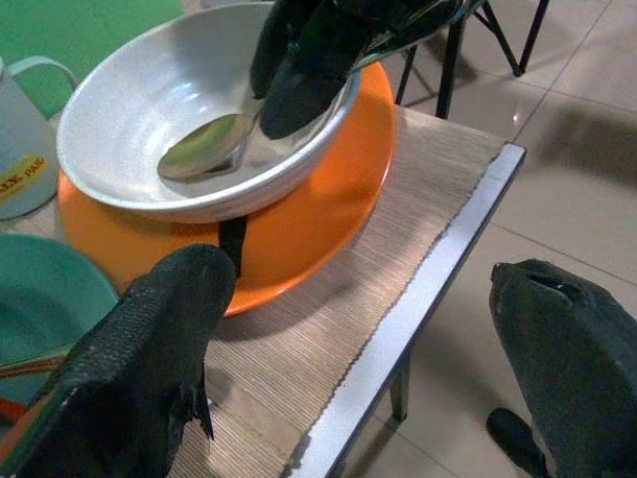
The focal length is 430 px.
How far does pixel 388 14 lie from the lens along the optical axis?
0.14 meters

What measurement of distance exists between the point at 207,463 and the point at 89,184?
5.44 inches

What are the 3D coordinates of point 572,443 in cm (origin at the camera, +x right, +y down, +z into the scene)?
(4.3, 3.4, 7.2)

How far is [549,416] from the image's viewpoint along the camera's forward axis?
0.08m

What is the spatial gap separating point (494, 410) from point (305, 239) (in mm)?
725

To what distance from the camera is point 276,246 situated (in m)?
0.23

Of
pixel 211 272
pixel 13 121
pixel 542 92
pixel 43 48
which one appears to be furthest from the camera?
pixel 542 92

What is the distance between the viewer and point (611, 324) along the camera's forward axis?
6.8cm

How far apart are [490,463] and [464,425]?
73mm

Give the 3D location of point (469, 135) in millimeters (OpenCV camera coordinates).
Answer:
(93, -64, 262)

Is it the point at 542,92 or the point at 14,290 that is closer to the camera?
the point at 14,290

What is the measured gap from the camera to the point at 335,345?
210mm

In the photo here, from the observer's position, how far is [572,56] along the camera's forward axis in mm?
1188

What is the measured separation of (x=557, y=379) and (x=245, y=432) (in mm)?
155

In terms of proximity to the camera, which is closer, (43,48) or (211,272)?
(211,272)

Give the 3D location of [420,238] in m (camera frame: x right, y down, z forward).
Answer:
(0.056, 0.000, 0.234)

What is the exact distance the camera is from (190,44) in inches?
9.87

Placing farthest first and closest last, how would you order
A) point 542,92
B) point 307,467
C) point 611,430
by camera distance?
point 542,92 → point 307,467 → point 611,430

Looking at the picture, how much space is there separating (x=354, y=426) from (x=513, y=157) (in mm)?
175

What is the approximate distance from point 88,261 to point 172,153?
0.251ft

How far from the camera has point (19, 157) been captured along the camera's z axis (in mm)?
250

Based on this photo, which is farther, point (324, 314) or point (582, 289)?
point (324, 314)

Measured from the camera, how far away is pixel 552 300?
7.7cm
